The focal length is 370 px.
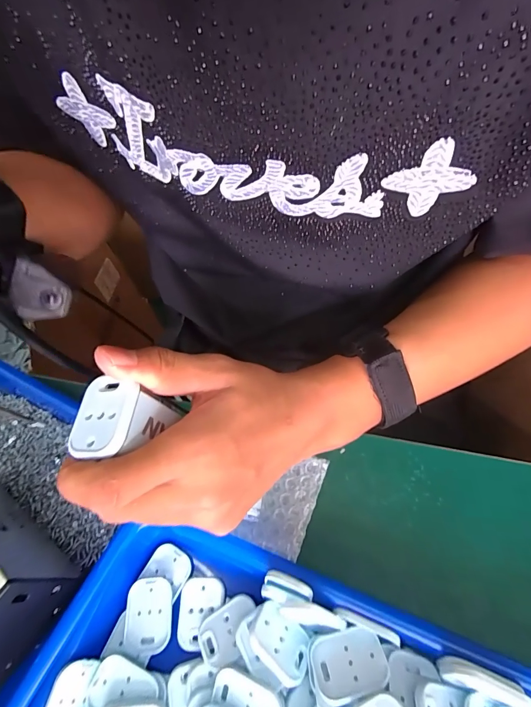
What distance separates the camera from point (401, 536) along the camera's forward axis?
0.261 metres

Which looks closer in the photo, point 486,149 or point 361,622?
point 486,149

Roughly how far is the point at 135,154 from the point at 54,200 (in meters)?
0.073

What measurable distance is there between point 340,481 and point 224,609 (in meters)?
0.117

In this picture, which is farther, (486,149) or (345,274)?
(345,274)

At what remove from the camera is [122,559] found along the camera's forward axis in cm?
24.9

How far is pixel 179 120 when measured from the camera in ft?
0.580

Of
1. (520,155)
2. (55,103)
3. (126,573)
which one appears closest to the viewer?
(520,155)

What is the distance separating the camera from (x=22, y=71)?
20.7 cm

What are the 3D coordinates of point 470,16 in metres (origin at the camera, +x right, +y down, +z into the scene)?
(0.066, -0.108, 0.118)

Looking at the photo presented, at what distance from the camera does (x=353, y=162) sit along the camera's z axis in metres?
0.167

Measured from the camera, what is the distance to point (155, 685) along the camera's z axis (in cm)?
21.7

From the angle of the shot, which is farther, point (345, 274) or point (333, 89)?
point (345, 274)

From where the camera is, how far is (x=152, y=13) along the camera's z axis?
144 millimetres

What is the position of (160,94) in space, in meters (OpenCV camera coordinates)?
(-0.049, -0.120, 0.171)

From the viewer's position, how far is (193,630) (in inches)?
9.31

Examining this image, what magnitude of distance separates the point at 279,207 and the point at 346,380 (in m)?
0.107

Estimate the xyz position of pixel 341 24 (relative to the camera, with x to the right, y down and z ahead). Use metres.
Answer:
(0.026, -0.112, 0.126)

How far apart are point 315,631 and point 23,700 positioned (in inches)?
6.73

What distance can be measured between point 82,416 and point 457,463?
262 mm

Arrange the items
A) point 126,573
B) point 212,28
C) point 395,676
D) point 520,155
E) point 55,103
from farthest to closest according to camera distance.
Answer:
1. point 126,573
2. point 55,103
3. point 395,676
4. point 520,155
5. point 212,28

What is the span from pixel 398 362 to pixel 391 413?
33 mm

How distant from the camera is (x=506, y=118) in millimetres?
148
